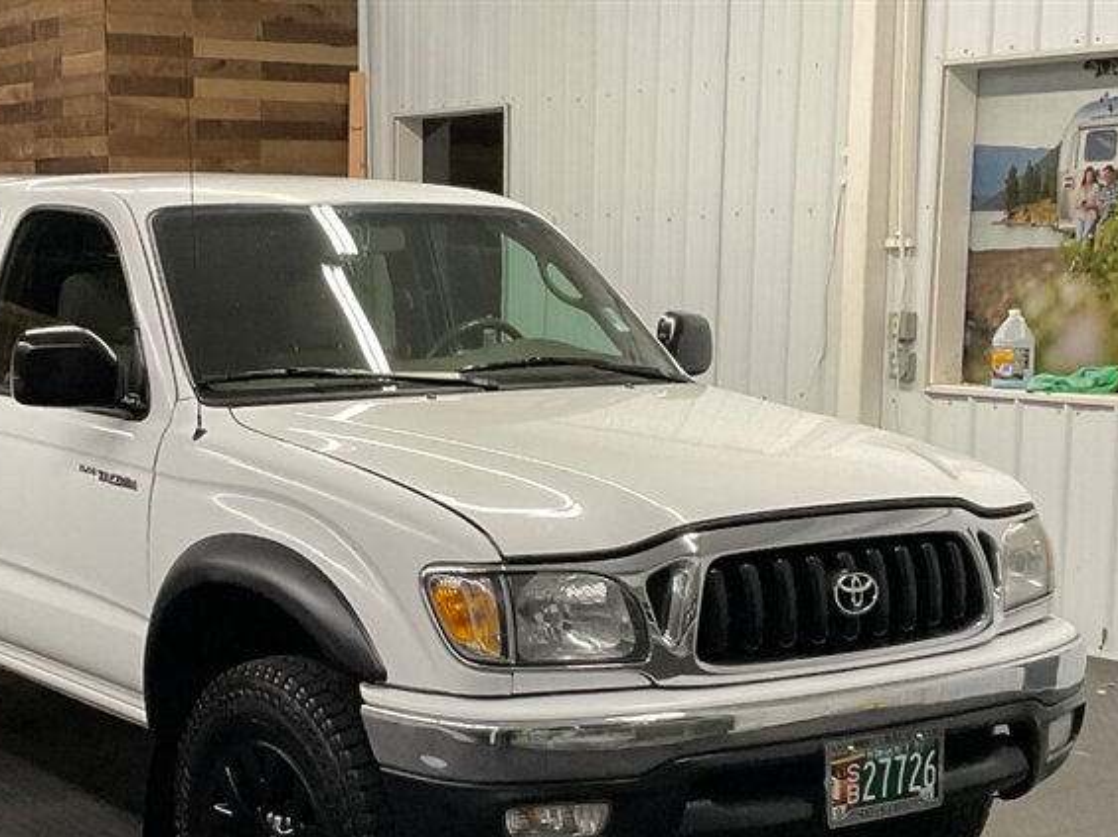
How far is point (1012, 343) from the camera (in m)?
8.047
